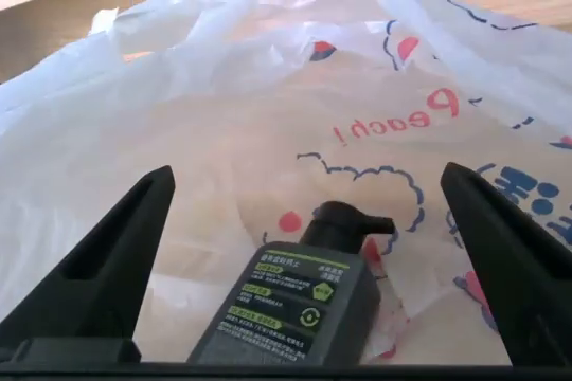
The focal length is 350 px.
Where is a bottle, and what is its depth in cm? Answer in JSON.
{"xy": [293, 318], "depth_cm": 13.9}
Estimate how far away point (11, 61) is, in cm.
68.2
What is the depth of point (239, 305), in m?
0.149
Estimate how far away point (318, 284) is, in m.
0.150
